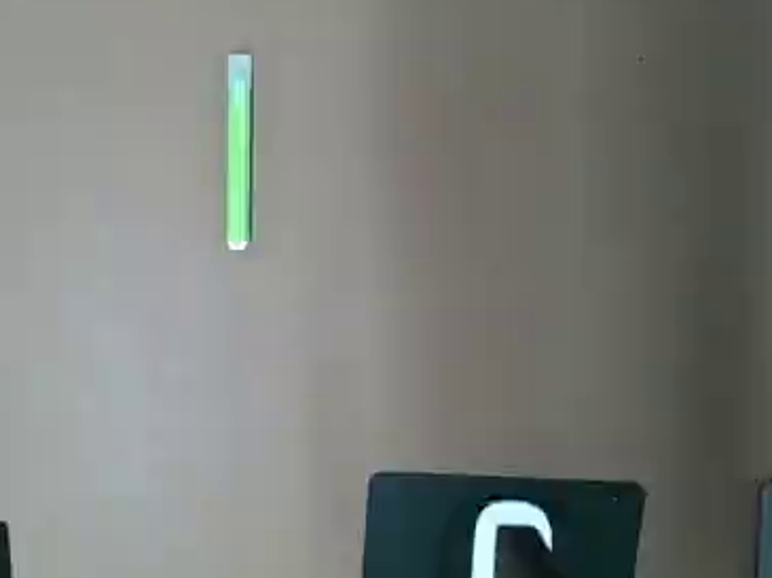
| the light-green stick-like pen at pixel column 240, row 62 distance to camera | 22.0 in |
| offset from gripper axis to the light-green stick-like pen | 1.6 in left / 5.5 in up |
